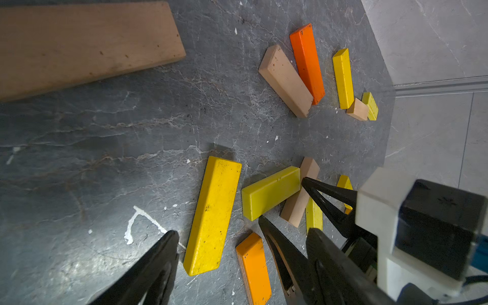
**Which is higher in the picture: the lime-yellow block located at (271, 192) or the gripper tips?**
The lime-yellow block located at (271, 192).

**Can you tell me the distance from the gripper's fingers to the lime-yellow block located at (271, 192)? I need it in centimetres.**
About 9.3 cm.

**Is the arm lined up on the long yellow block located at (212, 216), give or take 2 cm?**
No

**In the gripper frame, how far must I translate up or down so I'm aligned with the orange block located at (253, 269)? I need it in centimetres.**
Down: 10.7 cm.

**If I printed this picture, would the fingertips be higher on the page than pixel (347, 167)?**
No.

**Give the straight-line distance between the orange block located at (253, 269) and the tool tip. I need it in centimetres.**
Roughly 11.6 cm.

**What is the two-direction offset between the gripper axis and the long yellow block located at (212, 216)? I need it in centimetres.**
Left: 2.5 cm; down: 2.4 cm.

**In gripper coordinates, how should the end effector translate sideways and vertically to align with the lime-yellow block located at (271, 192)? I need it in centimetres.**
Right: 3.0 cm; down: 3.7 cm.

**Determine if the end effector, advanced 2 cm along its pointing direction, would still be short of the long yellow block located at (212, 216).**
Yes

